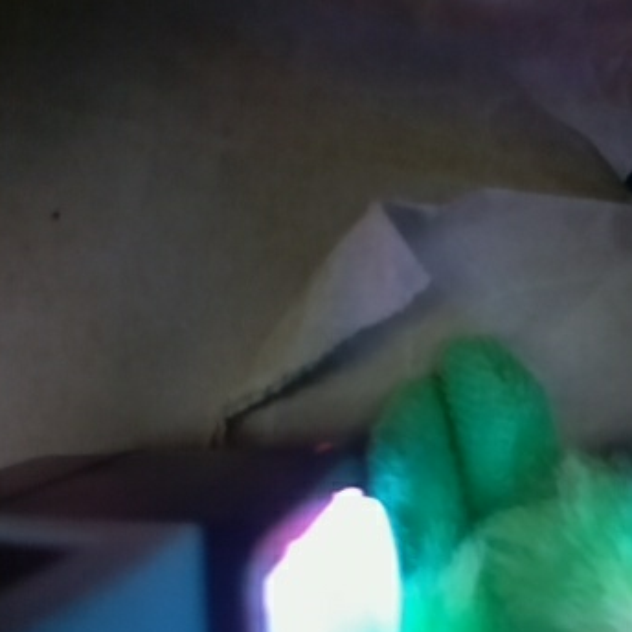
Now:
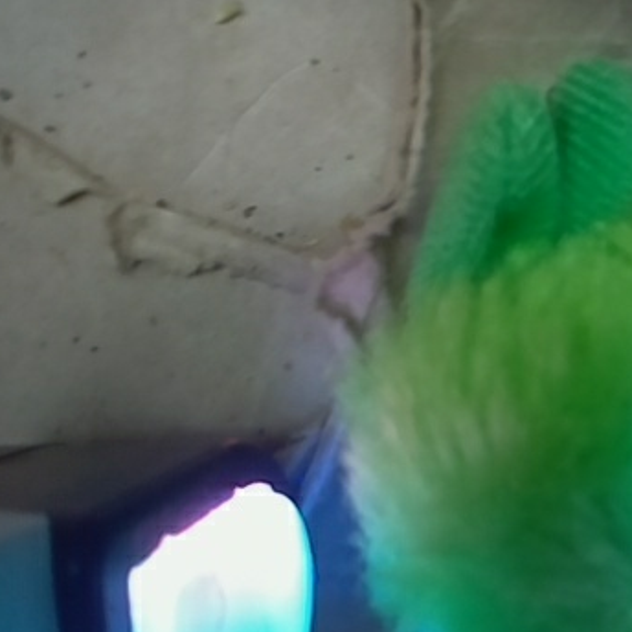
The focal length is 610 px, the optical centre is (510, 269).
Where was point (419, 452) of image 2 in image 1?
out of view
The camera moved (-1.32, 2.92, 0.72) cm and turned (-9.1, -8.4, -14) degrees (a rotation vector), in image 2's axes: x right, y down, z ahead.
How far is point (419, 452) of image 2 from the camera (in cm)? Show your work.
In image 1: out of view, so can't triangulate
Estimated depth ≈ 6.5 cm
